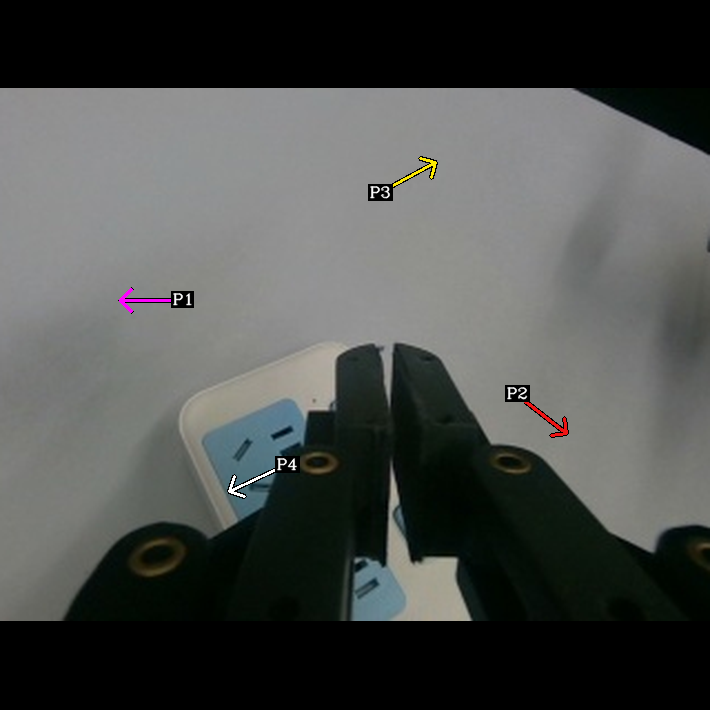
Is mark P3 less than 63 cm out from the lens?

Yes

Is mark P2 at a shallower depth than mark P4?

No

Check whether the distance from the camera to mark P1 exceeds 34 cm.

No

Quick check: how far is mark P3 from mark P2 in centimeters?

17.4 cm

